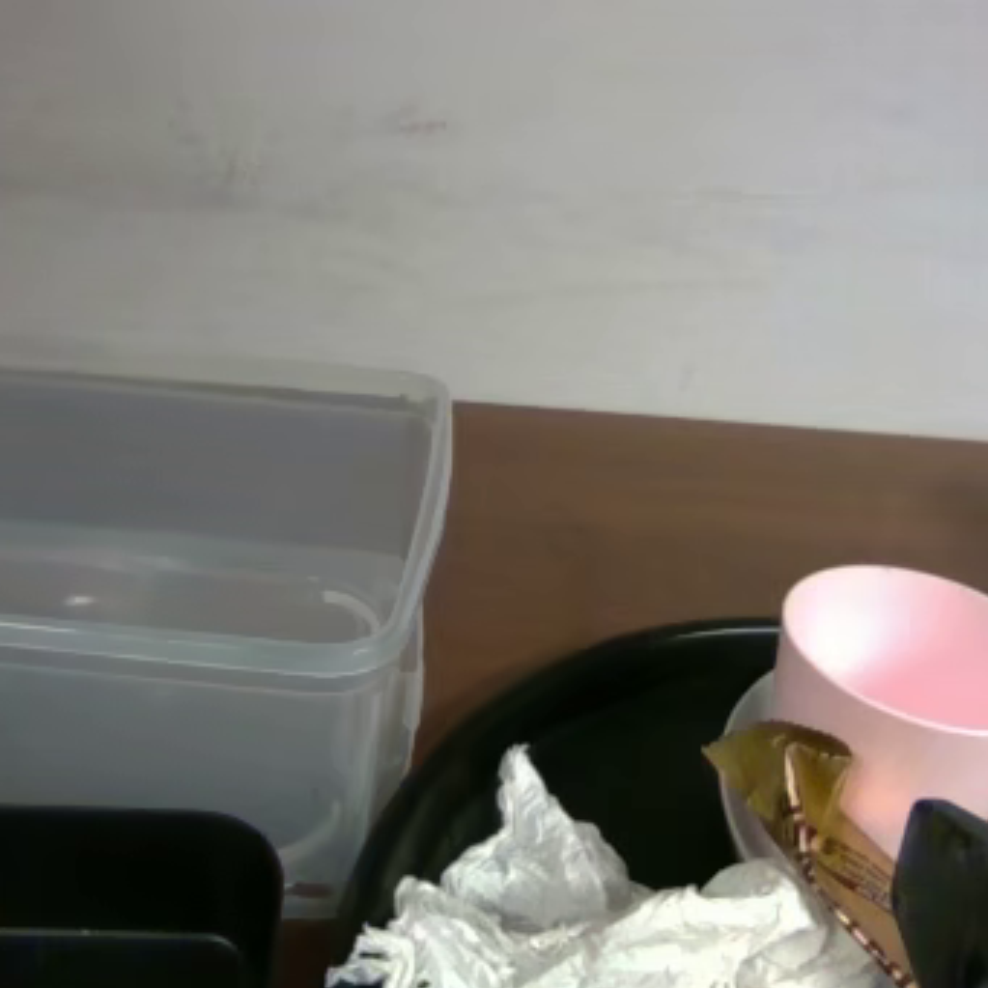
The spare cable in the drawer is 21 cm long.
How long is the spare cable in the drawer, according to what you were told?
The spare cable is 21 cm long.
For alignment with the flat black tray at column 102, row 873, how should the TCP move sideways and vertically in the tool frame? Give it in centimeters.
10 left; 13 down
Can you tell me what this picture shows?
It shows a brown surface against a pale wall, with a clear plastic container and a round black tray holding a pink cup, crumpled white paper and a wrapper.
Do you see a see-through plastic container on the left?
Yes, I do.
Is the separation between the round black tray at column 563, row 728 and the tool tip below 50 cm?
Yes.
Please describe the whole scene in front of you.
I'm looking at a brown surface with a pale wall behind it. An open, clear plastic container stands on the left, and a round black tray on the right holds crumpled white paper, a gold and brown wrapper and a pink cup. Black parts, probably of the gripper, show at the bottom left and right edges.
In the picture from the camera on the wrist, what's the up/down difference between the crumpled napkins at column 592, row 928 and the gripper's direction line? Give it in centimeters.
13 down
